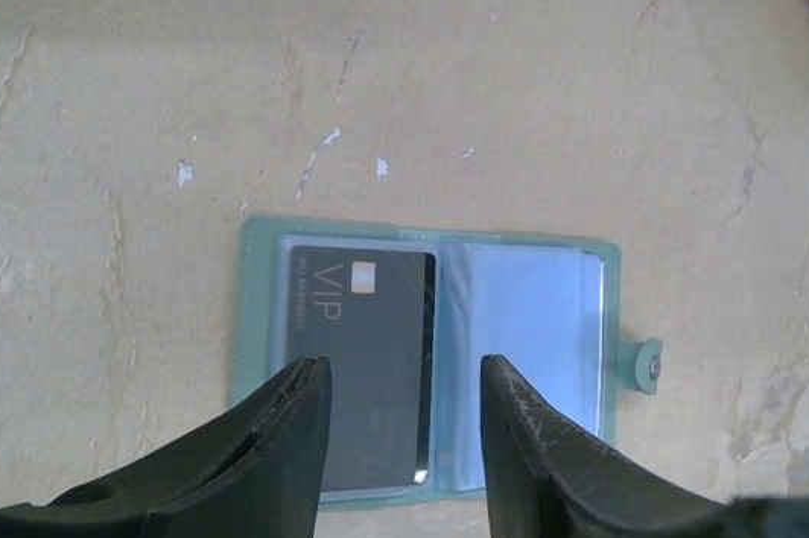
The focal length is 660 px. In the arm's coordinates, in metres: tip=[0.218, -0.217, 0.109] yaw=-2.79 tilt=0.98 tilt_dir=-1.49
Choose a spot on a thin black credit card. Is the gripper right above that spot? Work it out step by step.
Thin black credit card: at (362, 292)
Going straight down, the gripper lands at: (315, 353)
Offset right in the image: about 0.013 m
Offset up in the image: about 0.022 m
Image right, in the arm's axes = (cos(yaw), sin(yaw)) = (cos(-2.79), sin(-2.79)) = (-0.939, -0.344)
Image up, in the arm's axes = (-sin(yaw), cos(yaw)) = (0.344, -0.939)
Move = offset right * image right + offset up * image up = 0.013 * (-0.939, -0.344) + 0.022 * (0.344, -0.939) = (-0.005, -0.025) m
New position = tip + move = (0.218, -0.217) + (-0.005, -0.025) = (0.213, -0.242) m
Length of the move = sqrt((-0.005)^2 + (-0.025)^2) = 0.025 m
Lined up (within 0.02 m)? 0.025 >= 0.02, so no
